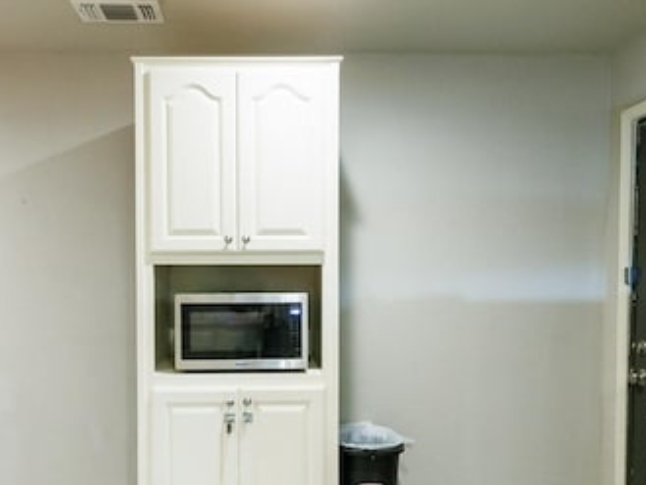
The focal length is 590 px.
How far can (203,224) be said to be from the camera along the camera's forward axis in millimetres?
2323

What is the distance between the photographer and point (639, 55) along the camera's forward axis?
301cm

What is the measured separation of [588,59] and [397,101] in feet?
3.19

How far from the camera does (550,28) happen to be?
2.90 meters

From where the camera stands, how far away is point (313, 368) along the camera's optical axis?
8.20 ft

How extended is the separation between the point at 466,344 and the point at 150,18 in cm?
213

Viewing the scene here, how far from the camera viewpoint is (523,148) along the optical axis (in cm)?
315

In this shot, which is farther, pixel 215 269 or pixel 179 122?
pixel 215 269

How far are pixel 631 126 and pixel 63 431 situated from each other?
3.13m

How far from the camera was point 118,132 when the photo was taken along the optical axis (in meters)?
2.96

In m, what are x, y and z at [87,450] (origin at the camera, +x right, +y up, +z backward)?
(-1.19, -1.05, -2.79)

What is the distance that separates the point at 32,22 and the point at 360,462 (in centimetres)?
240

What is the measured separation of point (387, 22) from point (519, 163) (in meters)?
0.98

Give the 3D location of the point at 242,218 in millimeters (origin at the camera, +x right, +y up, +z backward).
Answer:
(-326, 86, -2343)

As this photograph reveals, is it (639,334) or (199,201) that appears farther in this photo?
(639,334)

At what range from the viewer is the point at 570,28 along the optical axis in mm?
2915

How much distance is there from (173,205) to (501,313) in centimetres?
175

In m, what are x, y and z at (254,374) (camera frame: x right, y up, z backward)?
(-0.29, -0.55, -2.38)

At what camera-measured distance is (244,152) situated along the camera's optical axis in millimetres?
2354

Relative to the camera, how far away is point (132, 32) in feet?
9.00

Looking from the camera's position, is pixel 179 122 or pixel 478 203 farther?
pixel 478 203
